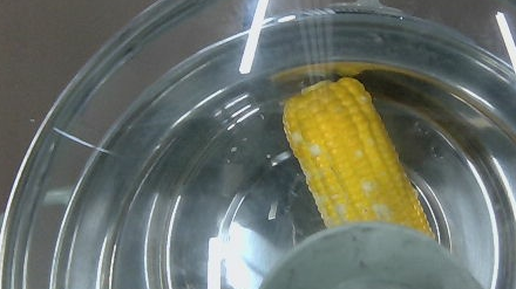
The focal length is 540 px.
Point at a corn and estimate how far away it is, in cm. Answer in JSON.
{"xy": [341, 144], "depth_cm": 25.6}
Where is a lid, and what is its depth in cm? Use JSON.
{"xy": [130, 279], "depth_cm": 22.4}
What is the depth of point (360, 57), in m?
0.241
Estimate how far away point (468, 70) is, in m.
0.230
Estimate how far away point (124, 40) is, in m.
0.187
